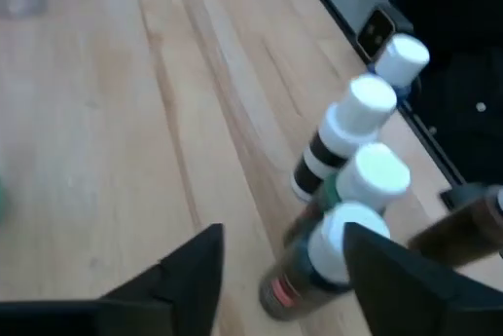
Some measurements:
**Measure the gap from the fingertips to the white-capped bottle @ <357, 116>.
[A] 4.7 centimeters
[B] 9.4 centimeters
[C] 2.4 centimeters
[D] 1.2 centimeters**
B

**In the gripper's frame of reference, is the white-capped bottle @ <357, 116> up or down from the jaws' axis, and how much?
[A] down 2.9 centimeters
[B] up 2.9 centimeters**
B

